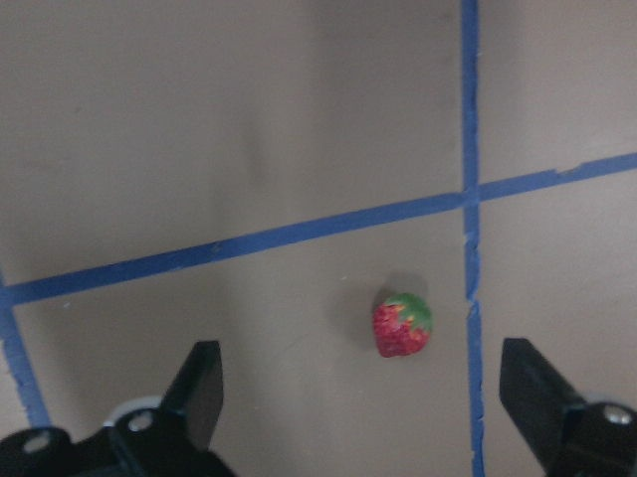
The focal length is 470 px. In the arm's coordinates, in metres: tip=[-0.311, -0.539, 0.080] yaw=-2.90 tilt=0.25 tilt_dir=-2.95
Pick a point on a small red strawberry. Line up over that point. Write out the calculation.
Small red strawberry: at (403, 323)
Spot straight below the gripper: (309, 275)
Gap right in the image ≈ 0.044 m
Gap up in the image ≈ -0.022 m
Image right, in the arm's axes = (cos(yaw), sin(yaw)) = (cos(-2.90), sin(-2.90)) = (-0.971, -0.239)
Image up, in the arm's axes = (-sin(yaw), cos(yaw)) = (0.239, -0.971)
Move = gap right × image right + gap up × image up = 0.044 × (-0.971, -0.239) + (-0.022) × (0.239, -0.971) = (-0.048, 0.011) m
Goal = tip + move = (-0.311, -0.539) + (-0.048, 0.011) = (-0.359, -0.528) m
Distance to move = √((-0.048)² + 0.011²) = 0.049 m
Lined up already (within 0.02 m)? 0.049 ≥ 0.02, so no
